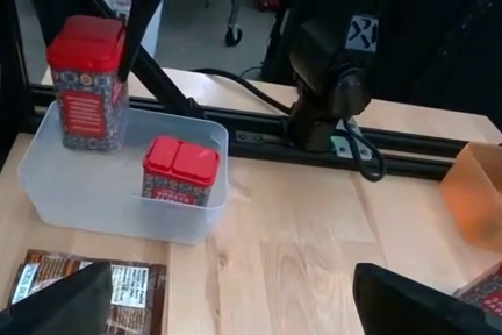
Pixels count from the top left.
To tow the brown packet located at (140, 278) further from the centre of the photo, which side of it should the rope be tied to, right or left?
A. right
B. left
B.
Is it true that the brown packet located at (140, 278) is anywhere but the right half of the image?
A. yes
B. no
A.
